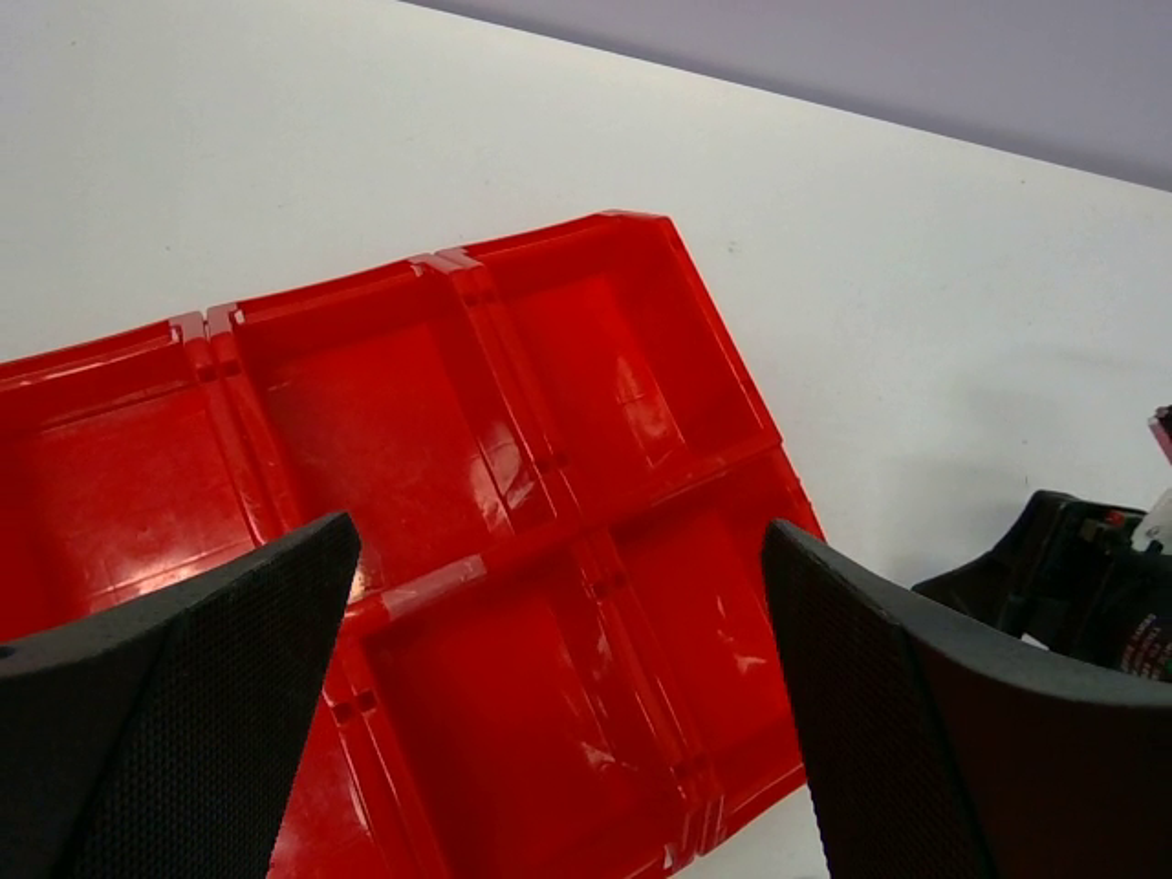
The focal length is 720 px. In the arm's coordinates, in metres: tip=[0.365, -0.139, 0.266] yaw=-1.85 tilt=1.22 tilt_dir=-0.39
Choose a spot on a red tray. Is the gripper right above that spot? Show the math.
Red tray: pixel (531, 412)
Where the gripper would land: (452, 607)
Error right in the image: about 0.031 m
Error up in the image: about 0.090 m
Image right, in the arm's axes = (cos(yaw), sin(yaw)) = (cos(-1.85), sin(-1.85)) = (-0.276, -0.961)
Image up, in the arm's axes = (-sin(yaw), cos(yaw)) = (0.961, -0.276)
Move = error right * image right + error up * image up = 0.031 * (-0.276, -0.961) + 0.090 * (0.961, -0.276) = (0.078, -0.055) m
Target = tip + move = (0.365, -0.139) + (0.078, -0.055) = (0.443, -0.194) m
Length of the move = sqrt(0.078^2 + (-0.055)^2) = 0.095 m
Lined up (within 0.02 m)? 0.095 >= 0.02, so no
